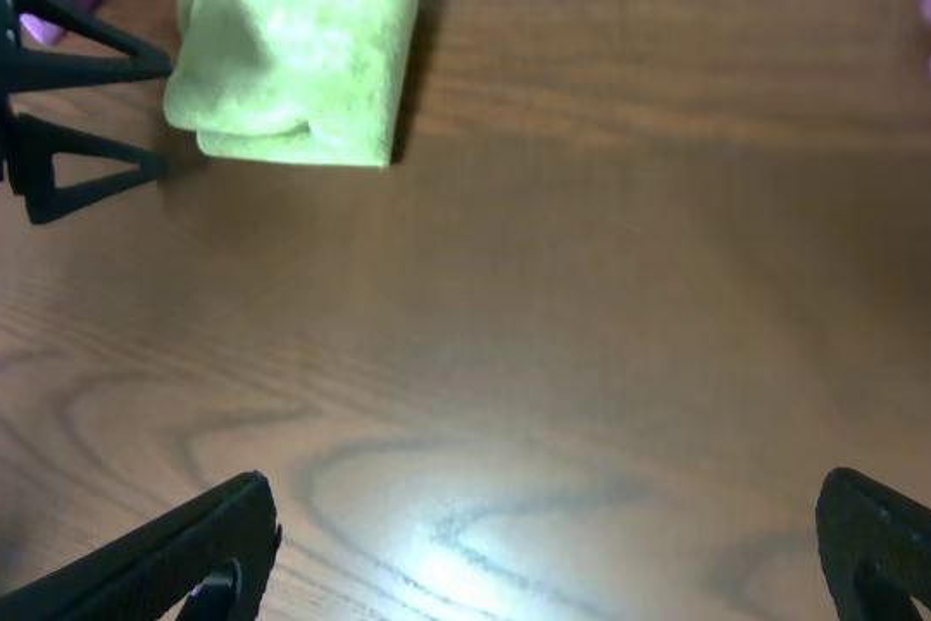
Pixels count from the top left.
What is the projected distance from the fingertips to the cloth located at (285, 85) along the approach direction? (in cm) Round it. Only counting the approach direction, the cloth located at (285, 85) is forward of the fingertip plane by 28 centimetres.
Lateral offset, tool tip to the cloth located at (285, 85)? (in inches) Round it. For the fingers to line up with the cloth located at (285, 85), the hand should shift 6 inches left.
